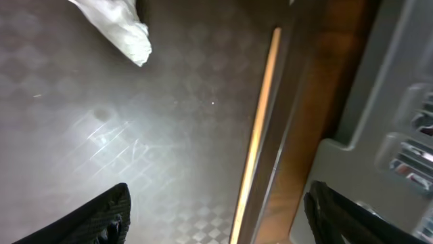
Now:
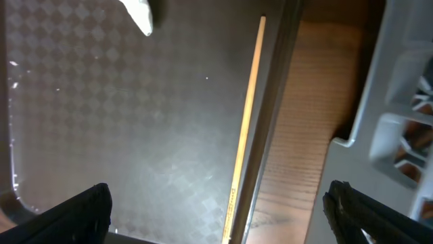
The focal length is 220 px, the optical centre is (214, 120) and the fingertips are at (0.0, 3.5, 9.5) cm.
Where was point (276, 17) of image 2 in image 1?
[290, 28]
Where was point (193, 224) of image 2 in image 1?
out of view
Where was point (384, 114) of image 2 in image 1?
[392, 132]
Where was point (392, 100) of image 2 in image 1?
[399, 121]
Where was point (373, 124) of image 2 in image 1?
[378, 138]
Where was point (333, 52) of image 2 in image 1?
[332, 61]
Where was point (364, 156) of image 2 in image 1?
[367, 162]
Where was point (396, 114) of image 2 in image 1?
[403, 133]
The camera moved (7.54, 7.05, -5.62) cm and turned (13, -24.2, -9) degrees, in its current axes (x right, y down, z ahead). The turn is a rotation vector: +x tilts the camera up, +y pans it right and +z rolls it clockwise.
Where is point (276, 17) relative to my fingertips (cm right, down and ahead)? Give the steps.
Match in image 1: (290, 28)
Lens distortion: small
Corrected for the turn = (290, 28) rotated by (-13, 24.2, 9) degrees = (424, 89)
Shift in x = 424 - 276 = 148 px
Pixels from centre = 424 - 214 = 210 px
Depth = (focal length · move right - pixels from centre · move ahead) / shift = (220 · 7.54 - 210 · (-5.62)) / 148 = (1658.8 - (-1180.2)) / 148 = 2839 / 148 = 19.2 cm
Right of the camera = (x - centre x) · depth / focal length = (276 - 214) · 19.2 / 220 = 5.4 cm
Down from the camera = (y - centre y) · depth / focal length = (17 - 120) · 19.2 / 220 = -9.0 cm
Offset = (right, down, depth) - fingertips = (5.4, -9.0, 19.2) - (0.0, 3.5, 9.5) = (5.4, -12.5, 9.7) cm
Between the fingers? no
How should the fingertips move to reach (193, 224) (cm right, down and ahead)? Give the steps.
Match in image 1: out of view, so can't triangulate
Estimated depth ≈ 24.7 cm
Right of the camera = (x - centre x) · depth / focal length = (193 - 214) · 24.7 / 220 = -2.4 cm
Down from the camera = (y - centre y) · depth / focal length = (224 - 120) · 24.7 / 220 = 11.7 cm
Offset = (right, down, depth) - fingertips = (-2.4, 11.7, 24.7) - (0.0, 3.5, 9.5) = (-2.4, 8.2, 15.2) cm
Between the fingers? no
